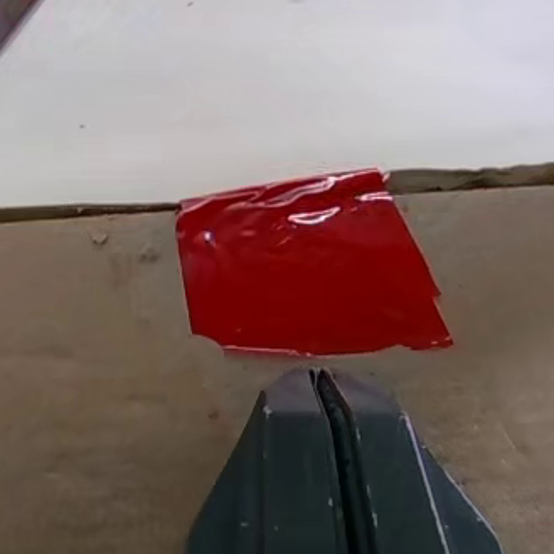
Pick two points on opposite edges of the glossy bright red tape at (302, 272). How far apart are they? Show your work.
Physical span ≈ 4.5 cm
Edge pixels: (186, 289), (421, 255)
Span in the image = sqrt((421 - 186)^2 + (289 - 255)^2) = 237 px
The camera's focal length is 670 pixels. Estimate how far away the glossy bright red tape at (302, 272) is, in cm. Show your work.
Depth = focal length * physical span / span in the image = 670 * 4.5 / 237 = 12.7 cm
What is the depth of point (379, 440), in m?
0.07
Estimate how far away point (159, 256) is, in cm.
12.8
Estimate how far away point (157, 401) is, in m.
0.11
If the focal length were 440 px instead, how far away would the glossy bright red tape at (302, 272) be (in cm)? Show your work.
Depth = focal length * physical span / span in the image = 440 * 4.5 / 237 = 8.4 cm
